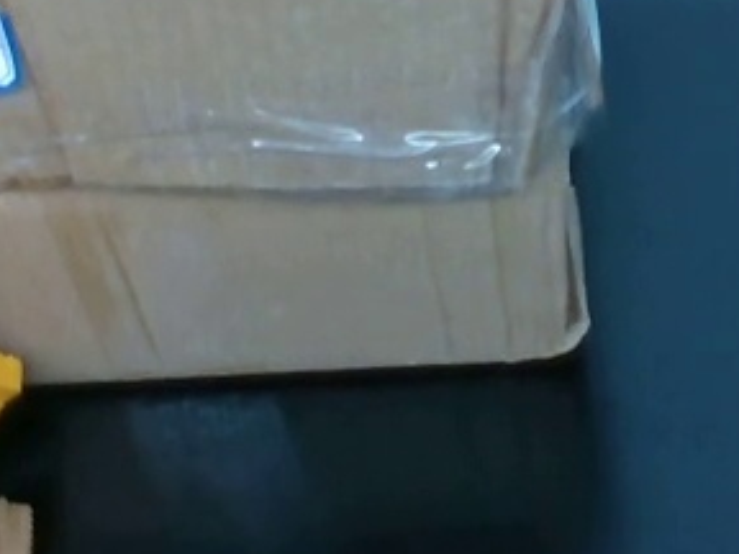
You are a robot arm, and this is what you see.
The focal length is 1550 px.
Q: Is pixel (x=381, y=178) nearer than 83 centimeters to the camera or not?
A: yes
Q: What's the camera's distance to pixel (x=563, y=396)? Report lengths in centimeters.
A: Roughly 50.1 centimeters.
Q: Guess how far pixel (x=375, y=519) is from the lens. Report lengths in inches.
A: 18.9 inches, roughly.
